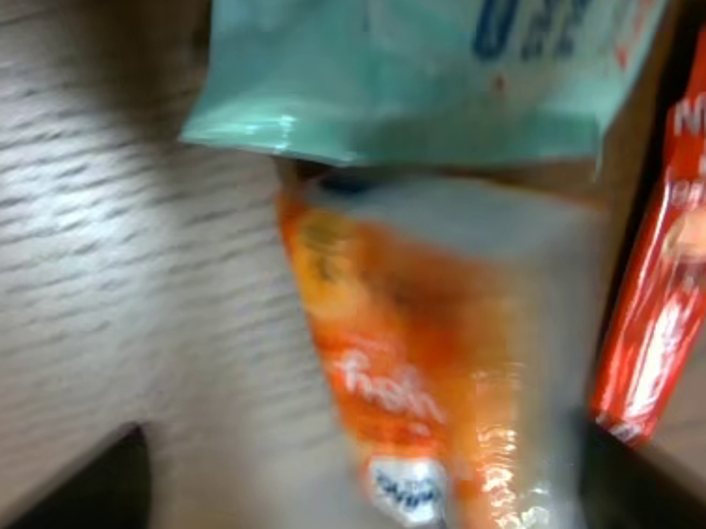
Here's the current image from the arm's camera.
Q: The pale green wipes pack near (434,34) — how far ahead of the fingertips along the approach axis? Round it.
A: 2 cm.
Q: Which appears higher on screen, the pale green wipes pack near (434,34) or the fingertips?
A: The pale green wipes pack near (434,34).
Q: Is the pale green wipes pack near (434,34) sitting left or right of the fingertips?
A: Right.
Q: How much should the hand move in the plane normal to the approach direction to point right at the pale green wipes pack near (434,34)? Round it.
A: 1 cm to the right, 6 cm up.
